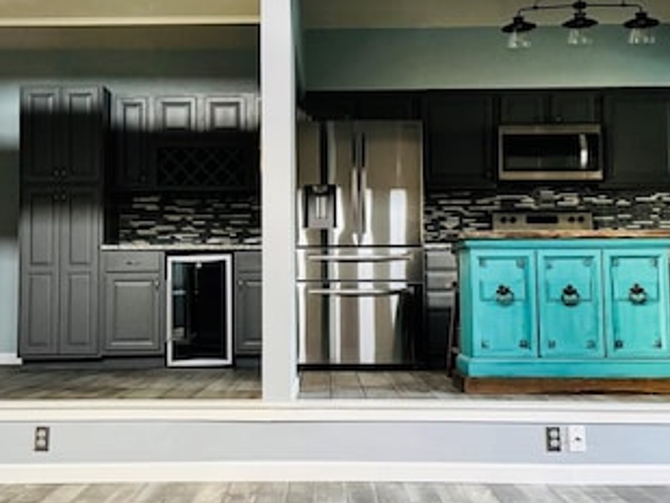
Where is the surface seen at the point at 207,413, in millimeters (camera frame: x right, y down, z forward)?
(-596, 746, 4196)

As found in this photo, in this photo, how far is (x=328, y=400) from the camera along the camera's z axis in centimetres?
441

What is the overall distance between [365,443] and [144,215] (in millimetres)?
4037

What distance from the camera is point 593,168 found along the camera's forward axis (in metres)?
7.28

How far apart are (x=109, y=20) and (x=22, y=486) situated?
2.61 m

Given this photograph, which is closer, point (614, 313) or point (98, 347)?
point (614, 313)

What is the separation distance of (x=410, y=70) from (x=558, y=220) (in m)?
1.72

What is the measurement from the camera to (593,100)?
7310mm

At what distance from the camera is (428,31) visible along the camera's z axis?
7.46 metres

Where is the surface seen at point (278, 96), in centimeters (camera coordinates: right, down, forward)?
(-27, -74, 428)

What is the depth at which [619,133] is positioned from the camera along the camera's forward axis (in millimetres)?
7295

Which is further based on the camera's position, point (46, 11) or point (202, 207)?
point (202, 207)

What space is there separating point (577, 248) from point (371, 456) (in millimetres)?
1627

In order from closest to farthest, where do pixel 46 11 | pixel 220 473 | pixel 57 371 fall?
1. pixel 220 473
2. pixel 46 11
3. pixel 57 371

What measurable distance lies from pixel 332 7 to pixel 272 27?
9.71 ft

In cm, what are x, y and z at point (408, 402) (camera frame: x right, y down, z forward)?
(34, 70, 425)

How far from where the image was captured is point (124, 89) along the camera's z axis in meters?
7.44

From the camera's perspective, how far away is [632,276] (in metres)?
4.87

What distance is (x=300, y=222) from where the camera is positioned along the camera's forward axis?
21.7 feet

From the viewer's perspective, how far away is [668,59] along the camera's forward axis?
292 inches

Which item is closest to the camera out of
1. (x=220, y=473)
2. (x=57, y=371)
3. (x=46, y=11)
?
(x=220, y=473)

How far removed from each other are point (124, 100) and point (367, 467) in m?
4.24

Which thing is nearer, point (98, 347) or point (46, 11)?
point (46, 11)
